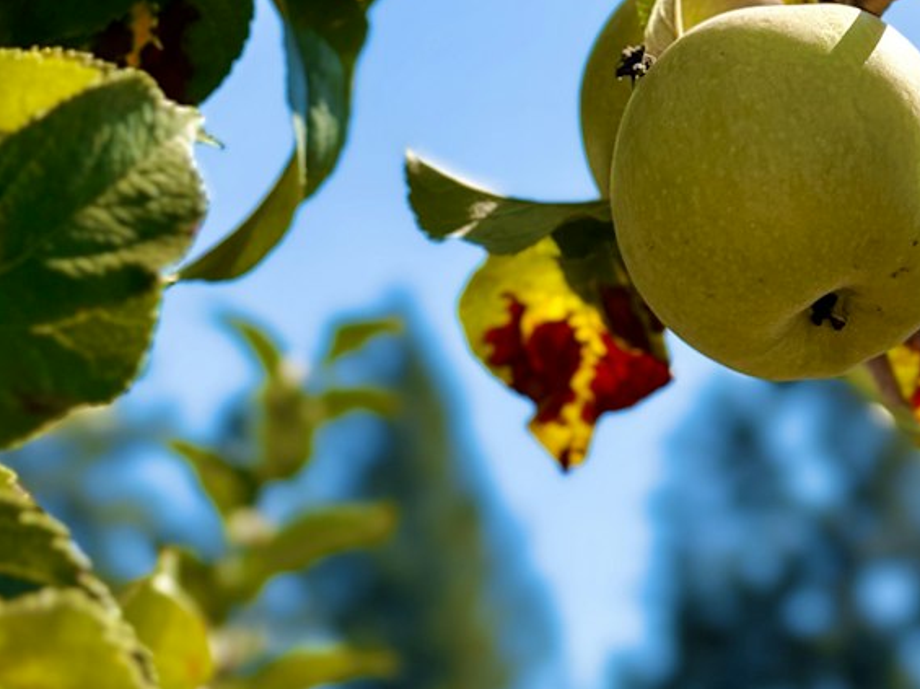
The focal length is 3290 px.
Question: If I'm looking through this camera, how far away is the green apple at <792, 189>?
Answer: about 0.602 m

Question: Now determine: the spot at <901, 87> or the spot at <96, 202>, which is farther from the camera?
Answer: the spot at <901, 87>

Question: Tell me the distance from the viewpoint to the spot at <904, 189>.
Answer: about 0.609 m

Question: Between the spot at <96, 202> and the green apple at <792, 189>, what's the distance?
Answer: about 0.152 m

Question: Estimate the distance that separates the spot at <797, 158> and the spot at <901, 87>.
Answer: about 0.028 m

